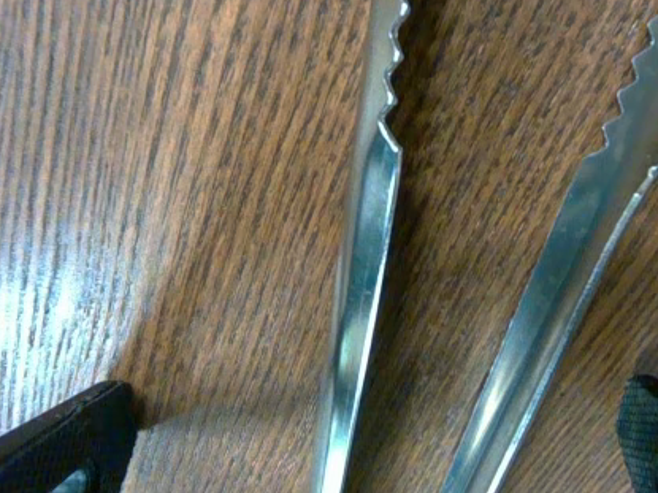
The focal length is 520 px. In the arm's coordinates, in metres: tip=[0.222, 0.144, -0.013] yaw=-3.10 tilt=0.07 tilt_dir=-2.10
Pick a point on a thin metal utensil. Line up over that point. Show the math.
Thin metal utensil: pixel (373, 183)
Where the gripper would land: (375, 402)
Gap right in the image ≈ -0.001 m
Gap up in the image ≈ 0.044 m
Image right, in the arm's axes = (cos(yaw), sin(yaw)) = (cos(-3.10), sin(-3.10)) = (-0.999, -0.042)
Image up, in the arm's axes = (-sin(yaw), cos(yaw)) = (0.042, -0.999)
Move = gap right × image right + gap up × image up = -0.001 × (-0.999, -0.042) + 0.044 × (0.042, -0.999) = (0.003, -0.044) m
New position = tip + move = (0.222, 0.144) + (0.003, -0.044) = (0.225, 0.100) m
Distance to move = √(0.003² + (-0.044)²) = 0.044 m
Lined up to begin with (within 0.02 m)? 0.044 ≥ 0.02, so no
